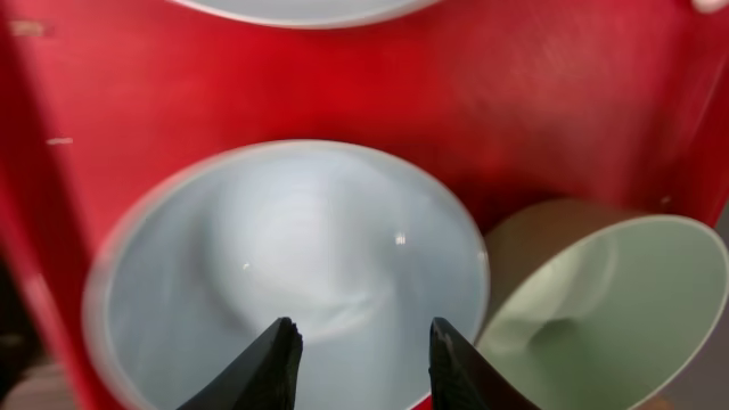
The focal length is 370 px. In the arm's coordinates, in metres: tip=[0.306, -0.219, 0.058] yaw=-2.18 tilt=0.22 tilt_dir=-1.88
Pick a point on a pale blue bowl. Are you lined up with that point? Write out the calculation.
Pale blue bowl: at (285, 262)
Where the gripper would land: (331, 231)
Error right in the image ~ -0.020 m
Error up in the image ~ -0.013 m
Image right, in the arm's axes = (cos(yaw), sin(yaw)) = (cos(-2.18), sin(-2.18)) = (-0.572, -0.820)
Image up, in the arm's axes = (-sin(yaw), cos(yaw)) = (0.820, -0.572)
Move = error right * image right + error up * image up = -0.020 * (-0.572, -0.820) + (-0.013) * (0.820, -0.572) = (0.001, 0.024) m
Target = tip + move = (0.306, -0.219) + (0.001, 0.024) = (0.307, -0.195) m
Distance to move = sqrt(0.001**2 + 0.024**2) = 0.024 m
Lined up (within 0.02 m)? 0.024 >= 0.02, so no
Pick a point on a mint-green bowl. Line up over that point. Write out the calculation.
Mint-green bowl: at (616, 308)
Where the gripper would land: (331, 231)
Error right in the image ~ 0.146 m
Error up in the image ~ -0.053 m
Image right, in the arm's axes = (cos(yaw), sin(yaw)) = (cos(-2.18), sin(-2.18)) = (-0.572, -0.820)
Image up, in the arm's axes = (-sin(yaw), cos(yaw)) = (0.820, -0.572)
Move = error right * image right + error up * image up = 0.146 * (-0.572, -0.820) + (-0.053) * (0.820, -0.572) = (-0.127, -0.089) m
Target = tip + move = (0.306, -0.219) + (-0.127, -0.089) = (0.179, -0.308) m
Distance to move = sqrt((-0.127)**2 + (-0.089)**2) = 0.155 m
Lined up before moving (within 0.02 m)? 0.155 >= 0.02, so no
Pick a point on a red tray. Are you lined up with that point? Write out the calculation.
Red tray: at (514, 103)
Where the gripper would land: (331, 231)
Error right in the image ~ 0.076 m
Error up in the image ~ 0.049 m
Image right, in the arm's axes = (cos(yaw), sin(yaw)) = (cos(-2.18), sin(-2.18)) = (-0.572, -0.820)
Image up, in the arm's axes = (-sin(yaw), cos(yaw)) = (0.820, -0.572)
Move = error right * image right + error up * image up = 0.076 * (-0.572, -0.820) + 0.049 * (0.820, -0.572) = (-0.003, -0.090) m
Target = tip + move = (0.306, -0.219) + (-0.003, -0.090) = (0.303, -0.309) m
Distance to move = sqrt((-0.003)**2 + (-0.090)**2) = 0.090 m
Lined up (within 0.02 m)? 0.090 >= 0.02, so no
